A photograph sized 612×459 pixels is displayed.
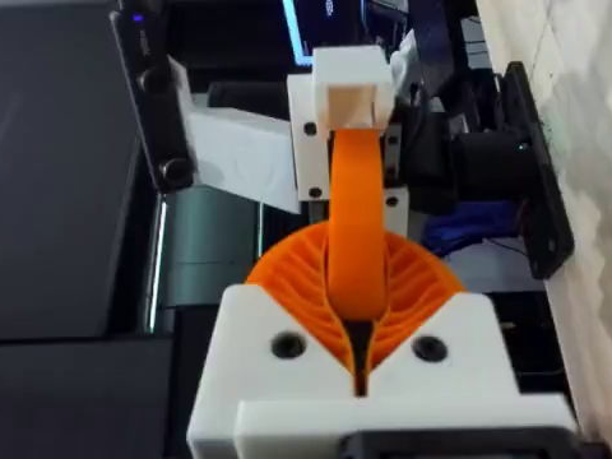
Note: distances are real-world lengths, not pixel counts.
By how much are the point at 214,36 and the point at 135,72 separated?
363.0 cm

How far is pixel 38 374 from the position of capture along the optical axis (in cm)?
220.1

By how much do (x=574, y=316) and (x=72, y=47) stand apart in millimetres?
3374

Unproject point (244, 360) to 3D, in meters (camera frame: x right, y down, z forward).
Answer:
(-0.014, 0.029, 0.106)

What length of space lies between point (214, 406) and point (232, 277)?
4.40 metres

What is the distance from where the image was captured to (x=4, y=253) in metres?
2.51

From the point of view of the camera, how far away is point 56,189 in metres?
2.63

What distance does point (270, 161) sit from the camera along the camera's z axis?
0.981ft

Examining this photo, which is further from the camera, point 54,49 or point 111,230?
point 54,49

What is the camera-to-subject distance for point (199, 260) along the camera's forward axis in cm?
448.4

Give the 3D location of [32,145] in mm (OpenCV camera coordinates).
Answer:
(-1535, -473, 2758)

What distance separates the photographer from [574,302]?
0.33 metres

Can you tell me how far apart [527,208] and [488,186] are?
0.137ft

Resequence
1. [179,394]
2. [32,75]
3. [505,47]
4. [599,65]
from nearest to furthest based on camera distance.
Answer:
[599,65] < [505,47] < [179,394] < [32,75]

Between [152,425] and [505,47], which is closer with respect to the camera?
[505,47]

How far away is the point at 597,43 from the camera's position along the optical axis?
0.28 m

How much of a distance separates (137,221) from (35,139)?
766 mm

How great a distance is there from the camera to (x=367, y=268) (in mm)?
129

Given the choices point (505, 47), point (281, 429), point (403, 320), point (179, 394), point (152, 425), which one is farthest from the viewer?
point (152, 425)

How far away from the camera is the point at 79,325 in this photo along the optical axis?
2310 millimetres

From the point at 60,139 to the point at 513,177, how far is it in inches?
113.70

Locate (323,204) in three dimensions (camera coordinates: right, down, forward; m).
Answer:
(0.011, -0.015, 0.279)

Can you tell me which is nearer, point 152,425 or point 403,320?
point 403,320
